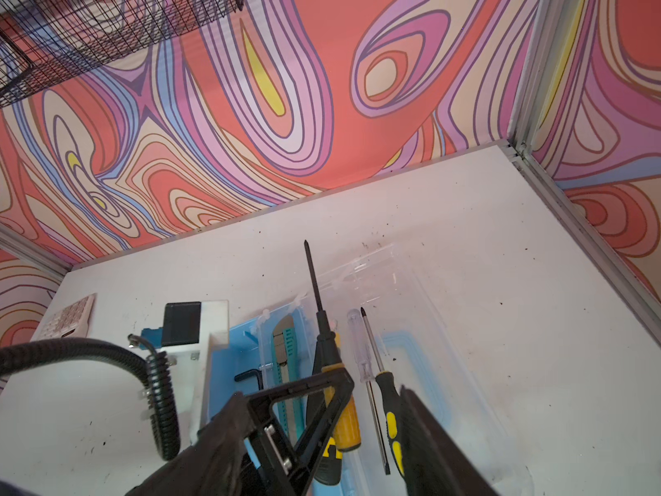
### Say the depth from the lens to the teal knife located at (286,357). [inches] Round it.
14 in

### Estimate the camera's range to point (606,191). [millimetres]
445 mm

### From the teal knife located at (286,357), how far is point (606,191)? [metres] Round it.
0.53 m

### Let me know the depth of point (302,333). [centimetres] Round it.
38 cm

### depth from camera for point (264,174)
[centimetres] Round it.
62 cm

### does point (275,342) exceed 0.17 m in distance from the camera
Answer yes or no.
Yes

